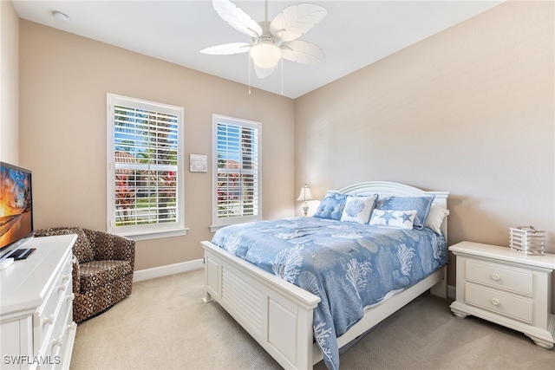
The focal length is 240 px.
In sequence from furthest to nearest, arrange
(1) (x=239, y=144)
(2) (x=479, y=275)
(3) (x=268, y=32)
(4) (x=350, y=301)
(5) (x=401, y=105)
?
(1) (x=239, y=144)
(5) (x=401, y=105)
(2) (x=479, y=275)
(3) (x=268, y=32)
(4) (x=350, y=301)

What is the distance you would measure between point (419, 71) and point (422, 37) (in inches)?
14.7

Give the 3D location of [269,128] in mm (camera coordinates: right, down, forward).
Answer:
(-151, -1036, 4402)

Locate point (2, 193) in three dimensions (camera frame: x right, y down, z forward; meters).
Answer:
(-1.40, 0.04, 1.22)

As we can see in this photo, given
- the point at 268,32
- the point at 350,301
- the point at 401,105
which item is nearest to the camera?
the point at 350,301

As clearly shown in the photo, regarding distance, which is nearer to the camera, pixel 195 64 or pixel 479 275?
pixel 479 275

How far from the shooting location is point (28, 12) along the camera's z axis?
237cm

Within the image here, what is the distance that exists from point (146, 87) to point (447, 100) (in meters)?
3.72

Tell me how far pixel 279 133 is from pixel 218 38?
2.03m

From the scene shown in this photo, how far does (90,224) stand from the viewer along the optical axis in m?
2.80

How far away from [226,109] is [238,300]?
2.92m

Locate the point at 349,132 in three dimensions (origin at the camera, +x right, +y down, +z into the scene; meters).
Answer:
(1.15, -0.84, 3.79)

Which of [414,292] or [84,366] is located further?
[414,292]

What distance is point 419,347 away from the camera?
1.81 metres

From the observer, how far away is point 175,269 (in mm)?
3363

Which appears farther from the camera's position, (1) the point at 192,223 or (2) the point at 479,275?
(1) the point at 192,223

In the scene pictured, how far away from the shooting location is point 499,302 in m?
2.04

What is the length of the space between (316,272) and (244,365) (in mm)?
874

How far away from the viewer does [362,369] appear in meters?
1.60

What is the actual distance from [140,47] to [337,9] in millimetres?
2380

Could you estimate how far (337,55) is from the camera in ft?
10.4

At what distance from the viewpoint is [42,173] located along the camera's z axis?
2541 millimetres

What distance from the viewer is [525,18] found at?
2.23 meters
